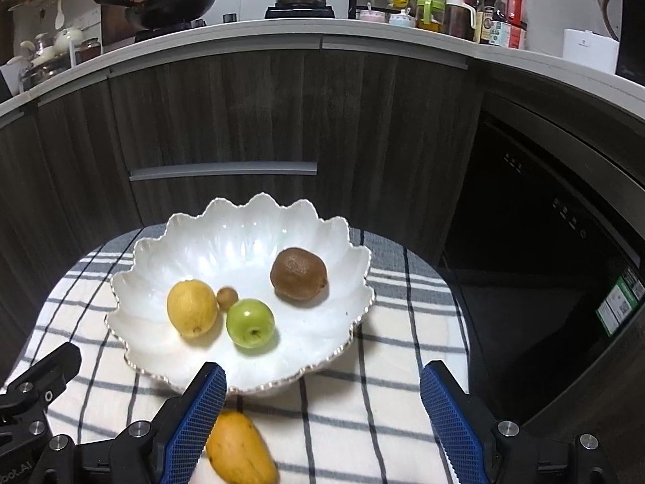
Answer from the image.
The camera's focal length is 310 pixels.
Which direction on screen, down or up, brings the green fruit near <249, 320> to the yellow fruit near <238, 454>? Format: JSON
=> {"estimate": "down"}
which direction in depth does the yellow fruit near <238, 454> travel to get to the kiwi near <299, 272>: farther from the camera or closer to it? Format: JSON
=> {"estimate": "farther"}
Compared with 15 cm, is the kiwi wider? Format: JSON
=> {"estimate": false}
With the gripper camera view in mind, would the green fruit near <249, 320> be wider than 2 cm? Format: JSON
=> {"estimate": true}
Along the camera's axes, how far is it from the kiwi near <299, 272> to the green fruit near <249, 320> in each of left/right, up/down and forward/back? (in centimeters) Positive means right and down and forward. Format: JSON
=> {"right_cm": -4.4, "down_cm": 4.5, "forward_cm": -4.2}
